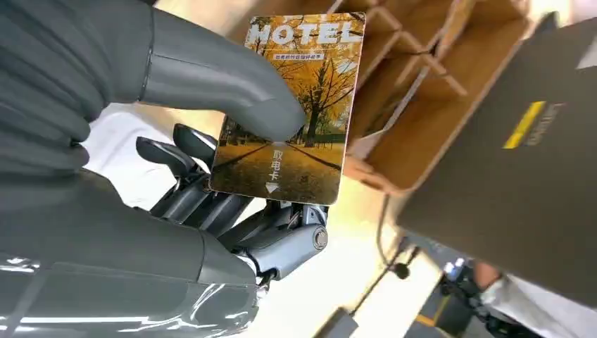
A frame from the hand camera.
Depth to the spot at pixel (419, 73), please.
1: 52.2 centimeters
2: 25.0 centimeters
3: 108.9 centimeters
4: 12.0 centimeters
2
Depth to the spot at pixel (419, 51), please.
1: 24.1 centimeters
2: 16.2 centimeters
1
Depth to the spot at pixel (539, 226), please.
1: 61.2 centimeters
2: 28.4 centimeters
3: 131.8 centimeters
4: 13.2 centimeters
2
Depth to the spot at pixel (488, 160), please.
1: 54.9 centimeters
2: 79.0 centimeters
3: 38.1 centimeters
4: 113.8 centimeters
3
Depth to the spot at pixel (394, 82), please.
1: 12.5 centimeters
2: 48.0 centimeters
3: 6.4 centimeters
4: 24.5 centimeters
4
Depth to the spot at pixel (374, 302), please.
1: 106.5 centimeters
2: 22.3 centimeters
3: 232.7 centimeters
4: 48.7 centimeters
4
